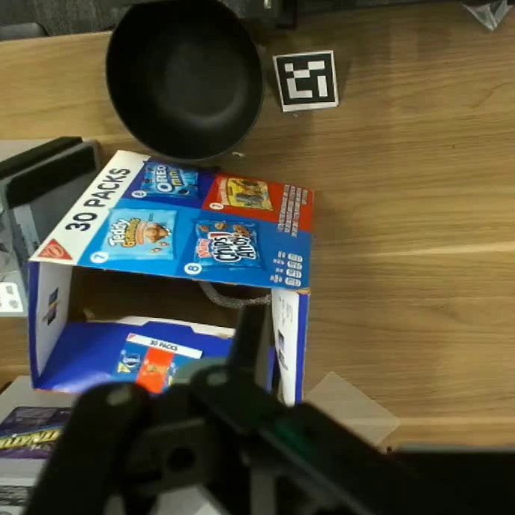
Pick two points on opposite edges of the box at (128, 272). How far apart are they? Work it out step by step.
Real size ≈ 23.5 cm
Edge pixels: (30, 268), (307, 282)
Size in the image = sqrt((307 - 30)^2 + (282 - 268)^2) = 277 px
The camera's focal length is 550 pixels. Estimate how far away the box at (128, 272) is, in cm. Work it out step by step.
Depth = focal length * real size / size in the image = 550 * 23.5 / 277 = 46.7 cm
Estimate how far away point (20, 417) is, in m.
0.73
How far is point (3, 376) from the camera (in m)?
0.84
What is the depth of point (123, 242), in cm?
47.4
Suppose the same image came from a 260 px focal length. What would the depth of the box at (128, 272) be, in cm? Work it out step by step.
Depth = focal length * real size / size in the image = 260 * 23.5 / 277 = 22.1 cm
